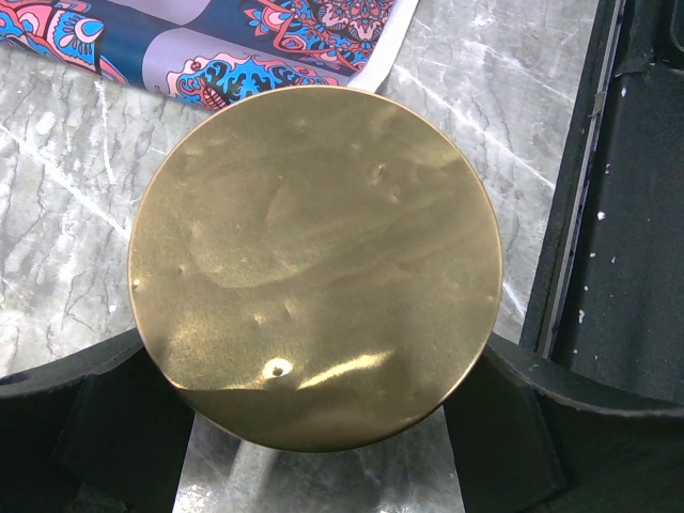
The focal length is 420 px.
i need the depth for the surface at 583,37
Report lengths in meters. Roughly is fine.
Answer: 0.18
From the camera, how far is the surface at 479,289, in meters? Roughly is fine.
Answer: 0.09
Checking: how far is the surface at 218,155 from my camera right now, in meters? Roughly is fine.
Answer: 0.09
Tell me how far into the scene the surface at 56,329 sits, measured from the camera. Report lengths in meters. Roughly is fine.
Answer: 0.15
